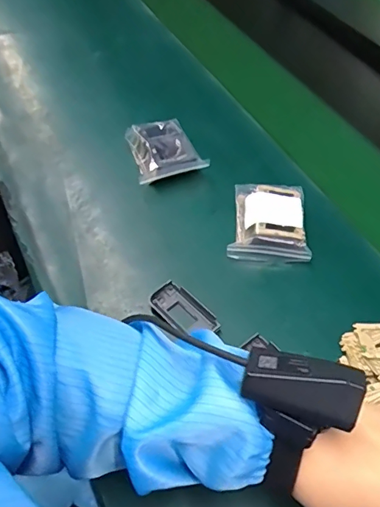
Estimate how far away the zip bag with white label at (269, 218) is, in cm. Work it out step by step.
Endpoints: (226, 252), (311, 252)
Physical size ~ 10.0 cm
Size in pixels = 311 - 226 = 85 px
Focal length ~ 450 px
Distance = focal length * physical size / size in pixels = 450 * 10.0 / 85 = 52.9 cm
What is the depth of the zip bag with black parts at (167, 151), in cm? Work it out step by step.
Endpoints: (139, 180), (209, 160)
Physical size ~ 9.7 cm
Size in pixels = sqrt((209 - 139)**2 + (180 - 160)**2) = 73 px
Distance = focal length * physical size / size in pixels = 450 * 9.7 / 73 = 59.8 cm
